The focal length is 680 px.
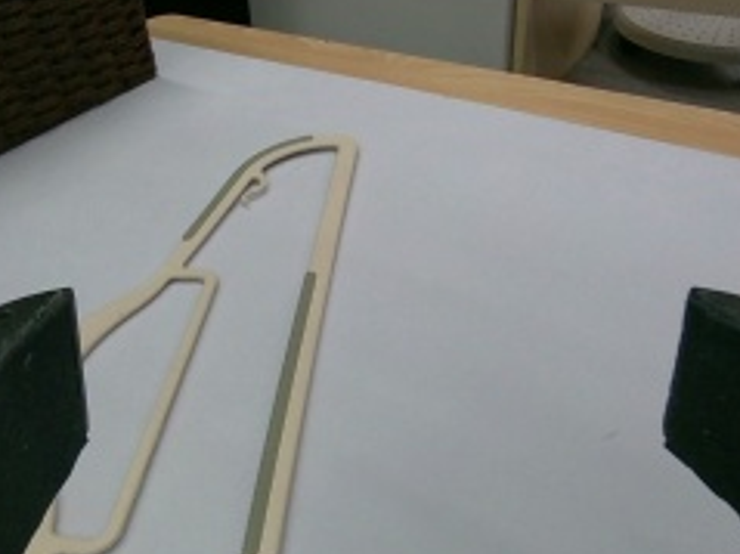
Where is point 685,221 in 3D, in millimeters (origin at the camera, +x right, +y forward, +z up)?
(158, 351, 28)

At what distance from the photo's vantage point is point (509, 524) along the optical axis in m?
0.230

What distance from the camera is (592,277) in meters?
0.324

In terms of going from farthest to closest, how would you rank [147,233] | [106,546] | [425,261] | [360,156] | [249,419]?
[360,156] → [147,233] → [425,261] → [249,419] → [106,546]

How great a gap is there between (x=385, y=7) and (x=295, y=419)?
1528 millimetres

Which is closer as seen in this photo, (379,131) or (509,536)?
(509,536)

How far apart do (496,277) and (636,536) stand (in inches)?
5.33

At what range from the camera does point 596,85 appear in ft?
5.918

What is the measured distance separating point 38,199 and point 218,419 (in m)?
0.226

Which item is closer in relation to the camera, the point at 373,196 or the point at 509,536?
the point at 509,536

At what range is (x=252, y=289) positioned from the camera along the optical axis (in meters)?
0.330

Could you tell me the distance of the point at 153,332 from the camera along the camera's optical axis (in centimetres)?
31.0

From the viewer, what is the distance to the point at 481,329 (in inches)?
11.85

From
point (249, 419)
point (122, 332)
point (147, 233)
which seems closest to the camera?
point (249, 419)

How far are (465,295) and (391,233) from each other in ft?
0.199

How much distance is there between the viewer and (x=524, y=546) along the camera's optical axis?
0.225 meters

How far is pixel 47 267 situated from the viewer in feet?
1.155

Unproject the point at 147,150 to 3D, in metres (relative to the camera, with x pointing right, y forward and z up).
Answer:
(-0.151, 0.444, 0.086)

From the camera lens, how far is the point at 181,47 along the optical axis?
1.922ft

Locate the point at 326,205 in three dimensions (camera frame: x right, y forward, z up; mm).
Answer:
(-25, 378, 40)

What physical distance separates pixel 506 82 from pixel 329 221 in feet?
0.797

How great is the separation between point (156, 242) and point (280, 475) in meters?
0.172

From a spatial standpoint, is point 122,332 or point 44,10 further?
point 44,10
